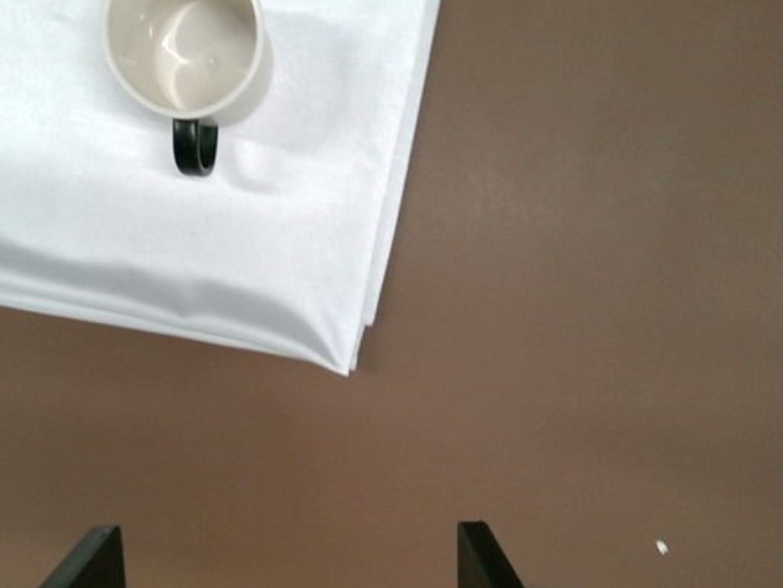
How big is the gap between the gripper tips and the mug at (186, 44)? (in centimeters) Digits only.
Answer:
36.6
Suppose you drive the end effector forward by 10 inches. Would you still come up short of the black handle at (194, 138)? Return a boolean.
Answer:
false
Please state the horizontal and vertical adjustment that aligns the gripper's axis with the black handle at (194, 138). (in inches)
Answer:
left: 2.8 / up: 6.0
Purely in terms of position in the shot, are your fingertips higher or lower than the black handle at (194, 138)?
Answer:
lower
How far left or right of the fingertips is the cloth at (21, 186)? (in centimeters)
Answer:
left: 21.7
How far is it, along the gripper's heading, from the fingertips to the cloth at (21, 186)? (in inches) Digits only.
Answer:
10.9
